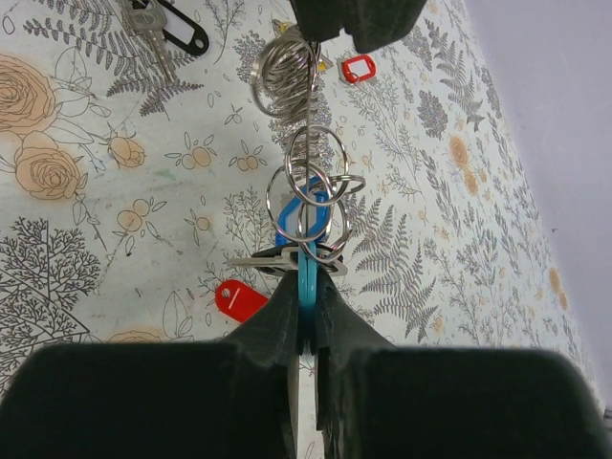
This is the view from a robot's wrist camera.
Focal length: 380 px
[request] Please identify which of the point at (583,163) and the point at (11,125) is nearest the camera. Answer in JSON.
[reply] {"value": "point at (11,125)"}
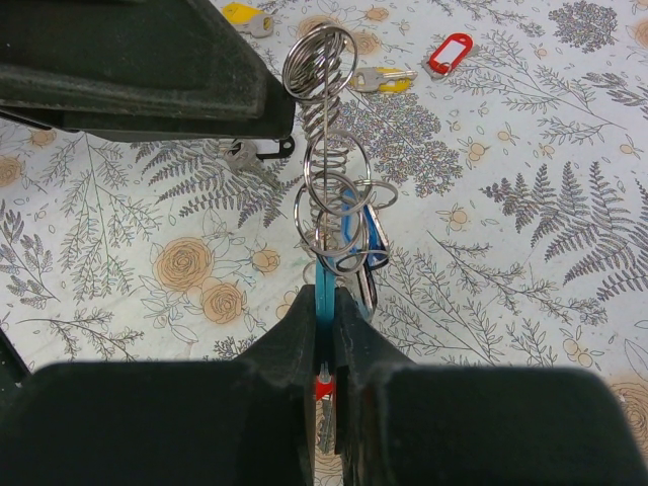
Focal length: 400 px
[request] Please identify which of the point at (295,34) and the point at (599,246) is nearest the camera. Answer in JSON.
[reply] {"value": "point at (599,246)"}
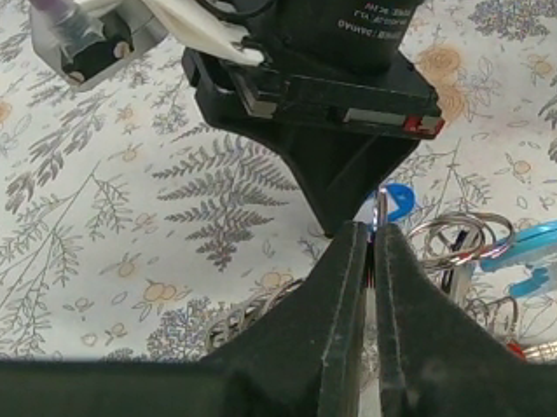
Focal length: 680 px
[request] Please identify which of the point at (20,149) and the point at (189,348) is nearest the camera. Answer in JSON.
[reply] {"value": "point at (189,348)"}
